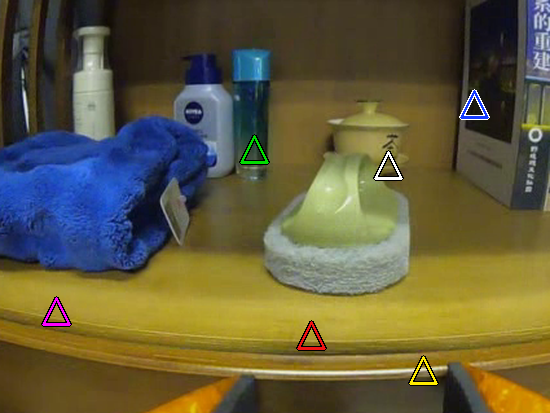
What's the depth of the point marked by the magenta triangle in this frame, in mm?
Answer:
Close to 177 mm.
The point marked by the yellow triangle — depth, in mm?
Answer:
137 mm, roughly.
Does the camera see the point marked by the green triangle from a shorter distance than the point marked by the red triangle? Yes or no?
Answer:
no
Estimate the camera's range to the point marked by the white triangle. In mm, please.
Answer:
It's roughly 410 mm from the lens.
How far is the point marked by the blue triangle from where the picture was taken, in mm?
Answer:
Somewhere near 397 mm.
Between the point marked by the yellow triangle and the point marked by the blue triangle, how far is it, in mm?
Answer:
I get 359 mm.
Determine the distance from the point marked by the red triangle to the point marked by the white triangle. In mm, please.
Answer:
roughly 289 mm
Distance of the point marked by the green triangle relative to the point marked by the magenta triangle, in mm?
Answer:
288 mm
